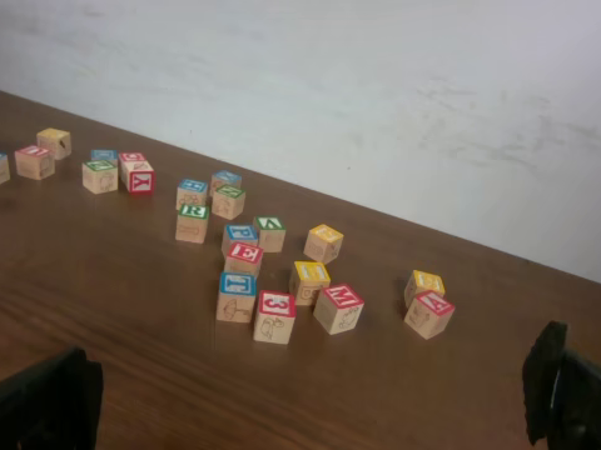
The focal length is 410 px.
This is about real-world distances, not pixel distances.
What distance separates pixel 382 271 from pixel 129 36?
523 millimetres

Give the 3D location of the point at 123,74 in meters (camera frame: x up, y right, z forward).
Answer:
(0.246, -0.289, 0.653)

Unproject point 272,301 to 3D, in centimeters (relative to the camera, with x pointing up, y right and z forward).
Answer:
(-6.4, -2.3, 33.7)

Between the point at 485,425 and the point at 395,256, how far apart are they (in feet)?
0.772

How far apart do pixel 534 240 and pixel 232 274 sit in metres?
0.453

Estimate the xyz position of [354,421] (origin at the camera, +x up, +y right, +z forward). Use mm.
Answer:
(-141, 39, 290)

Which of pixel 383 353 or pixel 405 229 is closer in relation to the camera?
pixel 383 353

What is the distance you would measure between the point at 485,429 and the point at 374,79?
42.9cm

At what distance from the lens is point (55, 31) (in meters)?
0.655

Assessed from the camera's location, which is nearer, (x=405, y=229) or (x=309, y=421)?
(x=309, y=421)

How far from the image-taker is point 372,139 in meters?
0.584

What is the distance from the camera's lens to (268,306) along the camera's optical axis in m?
0.331

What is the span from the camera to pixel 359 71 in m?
0.551

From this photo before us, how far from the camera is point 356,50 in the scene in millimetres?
542

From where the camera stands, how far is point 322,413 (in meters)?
0.290

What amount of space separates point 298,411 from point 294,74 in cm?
45.3

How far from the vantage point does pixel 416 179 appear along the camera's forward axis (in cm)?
59.1

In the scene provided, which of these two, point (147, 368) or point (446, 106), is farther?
point (446, 106)

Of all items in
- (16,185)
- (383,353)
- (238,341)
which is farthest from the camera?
(16,185)

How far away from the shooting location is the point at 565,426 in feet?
0.253

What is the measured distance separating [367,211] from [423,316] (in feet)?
0.849

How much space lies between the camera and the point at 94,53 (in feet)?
2.136

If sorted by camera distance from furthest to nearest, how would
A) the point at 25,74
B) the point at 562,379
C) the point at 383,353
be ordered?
the point at 25,74
the point at 383,353
the point at 562,379
